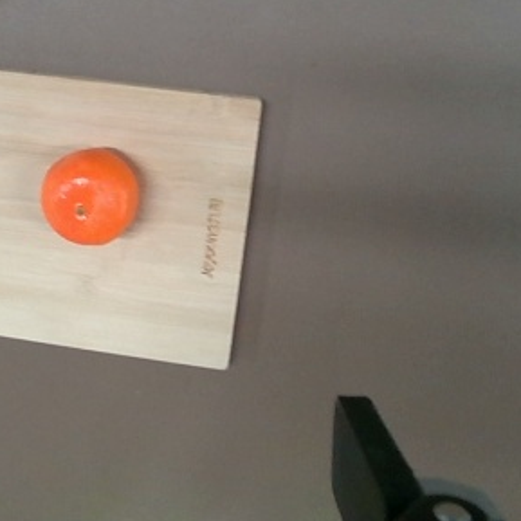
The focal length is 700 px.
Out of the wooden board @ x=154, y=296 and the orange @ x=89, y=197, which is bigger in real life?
the wooden board
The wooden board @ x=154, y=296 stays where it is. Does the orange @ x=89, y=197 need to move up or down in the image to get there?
down
